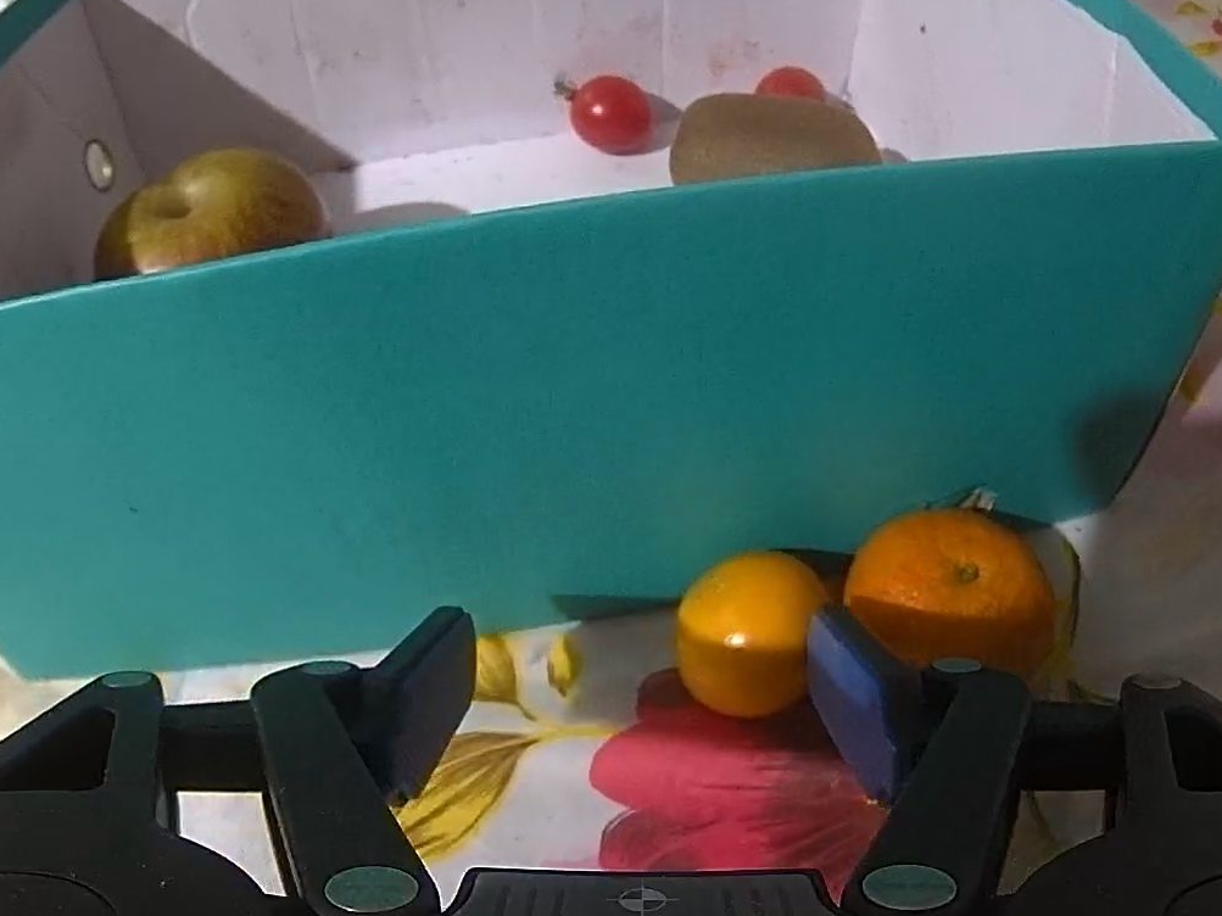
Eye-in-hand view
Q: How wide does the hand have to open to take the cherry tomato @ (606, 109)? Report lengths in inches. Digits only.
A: 1.1
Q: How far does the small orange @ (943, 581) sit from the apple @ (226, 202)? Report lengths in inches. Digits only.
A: 7.5
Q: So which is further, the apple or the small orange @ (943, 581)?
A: apple
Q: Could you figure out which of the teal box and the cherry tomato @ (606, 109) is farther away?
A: cherry tomato
